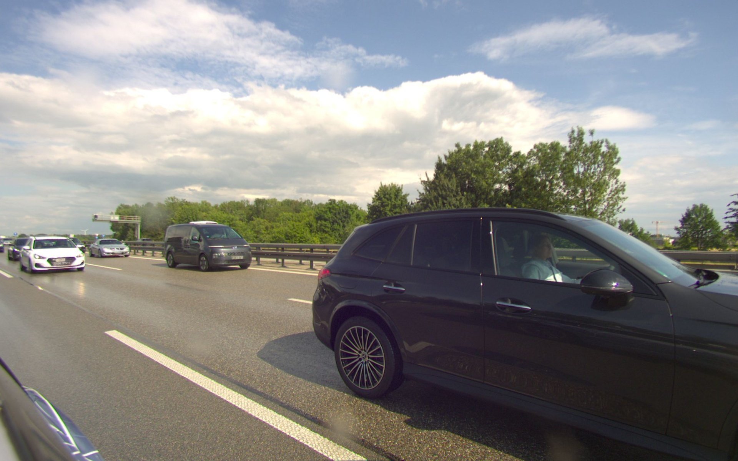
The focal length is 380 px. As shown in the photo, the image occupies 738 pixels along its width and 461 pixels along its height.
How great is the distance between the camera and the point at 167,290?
1036cm

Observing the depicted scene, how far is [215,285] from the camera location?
1113 centimetres

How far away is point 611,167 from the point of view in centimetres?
3240

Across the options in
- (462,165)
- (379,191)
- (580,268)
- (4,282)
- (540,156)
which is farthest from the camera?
(379,191)

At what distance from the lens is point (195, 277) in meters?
13.6

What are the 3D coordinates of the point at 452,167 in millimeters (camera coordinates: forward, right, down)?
(43586, 10175, -6832)

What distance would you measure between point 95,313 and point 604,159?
36.3 metres

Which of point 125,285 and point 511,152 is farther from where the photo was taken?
point 511,152

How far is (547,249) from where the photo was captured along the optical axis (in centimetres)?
262

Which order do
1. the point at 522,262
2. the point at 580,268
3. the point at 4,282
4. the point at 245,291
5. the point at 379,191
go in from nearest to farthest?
1. the point at 580,268
2. the point at 522,262
3. the point at 245,291
4. the point at 4,282
5. the point at 379,191

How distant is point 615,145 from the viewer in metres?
31.9

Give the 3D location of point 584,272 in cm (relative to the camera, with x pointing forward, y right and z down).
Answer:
(236, 136, 26)

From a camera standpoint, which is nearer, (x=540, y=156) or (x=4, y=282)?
(x=4, y=282)

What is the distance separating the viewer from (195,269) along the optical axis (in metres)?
15.5

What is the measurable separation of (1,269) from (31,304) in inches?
541

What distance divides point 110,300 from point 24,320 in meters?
1.83

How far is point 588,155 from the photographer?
34.0 meters

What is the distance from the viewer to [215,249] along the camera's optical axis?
616 inches

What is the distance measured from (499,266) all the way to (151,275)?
14.3 meters

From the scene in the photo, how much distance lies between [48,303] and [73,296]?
46.1 inches

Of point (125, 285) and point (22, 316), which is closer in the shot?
point (22, 316)

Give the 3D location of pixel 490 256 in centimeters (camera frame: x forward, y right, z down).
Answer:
(373, 124, 26)

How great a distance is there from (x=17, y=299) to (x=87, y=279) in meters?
4.41
